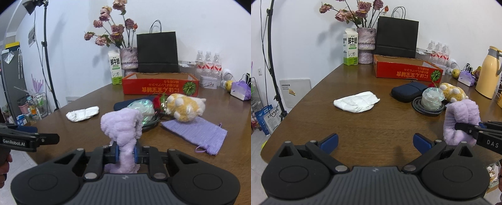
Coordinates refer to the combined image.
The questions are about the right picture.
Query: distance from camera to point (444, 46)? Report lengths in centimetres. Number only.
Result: 71
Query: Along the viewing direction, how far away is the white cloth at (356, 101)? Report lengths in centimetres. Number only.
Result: 29
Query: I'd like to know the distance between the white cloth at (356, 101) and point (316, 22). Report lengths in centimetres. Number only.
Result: 84
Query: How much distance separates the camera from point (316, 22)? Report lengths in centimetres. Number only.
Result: 66
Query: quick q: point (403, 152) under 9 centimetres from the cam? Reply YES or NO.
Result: NO
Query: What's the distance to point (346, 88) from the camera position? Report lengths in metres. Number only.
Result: 0.39
